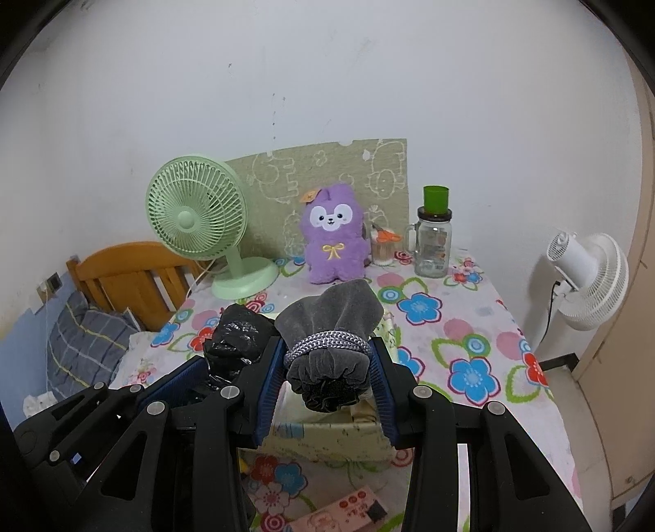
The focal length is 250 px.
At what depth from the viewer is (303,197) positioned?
0.559 meters

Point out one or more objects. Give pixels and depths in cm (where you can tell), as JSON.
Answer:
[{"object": "floral-cloth table", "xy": [471, 327], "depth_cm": 36.5}, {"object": "grey velvet drawstring pouch", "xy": [332, 323], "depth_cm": 11.0}, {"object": "white standing fan", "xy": [590, 278]}]

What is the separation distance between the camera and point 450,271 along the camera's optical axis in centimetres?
51.3

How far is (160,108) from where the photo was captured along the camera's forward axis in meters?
0.459

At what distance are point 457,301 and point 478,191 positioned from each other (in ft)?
1.018

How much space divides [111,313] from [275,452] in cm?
104.8

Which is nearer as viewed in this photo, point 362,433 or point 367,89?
point 362,433

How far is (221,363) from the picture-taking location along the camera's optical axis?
4.48 inches

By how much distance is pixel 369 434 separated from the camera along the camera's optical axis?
0.566ft

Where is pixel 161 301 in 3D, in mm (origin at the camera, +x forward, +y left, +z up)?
(814, 623, -81)

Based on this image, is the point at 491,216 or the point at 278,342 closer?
the point at 278,342

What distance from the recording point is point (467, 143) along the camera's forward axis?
46.4 centimetres

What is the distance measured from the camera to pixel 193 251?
0.439 meters

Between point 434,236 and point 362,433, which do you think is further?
point 434,236

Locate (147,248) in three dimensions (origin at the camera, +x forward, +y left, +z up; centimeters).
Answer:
(66.7, 57.6, 10.5)

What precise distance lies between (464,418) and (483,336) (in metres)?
0.351

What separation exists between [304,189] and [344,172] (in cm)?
10.5

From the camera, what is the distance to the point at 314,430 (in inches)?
6.98
